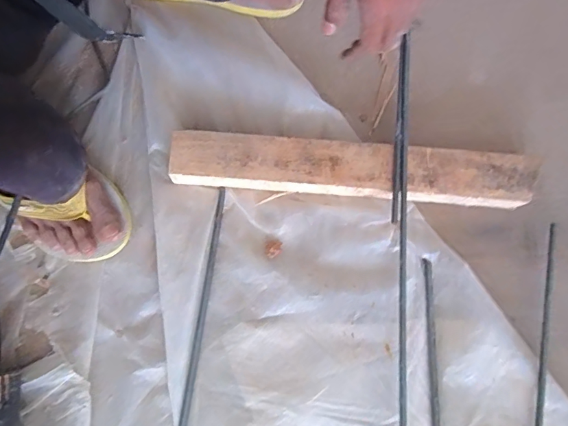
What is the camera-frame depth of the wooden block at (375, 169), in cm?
46.6
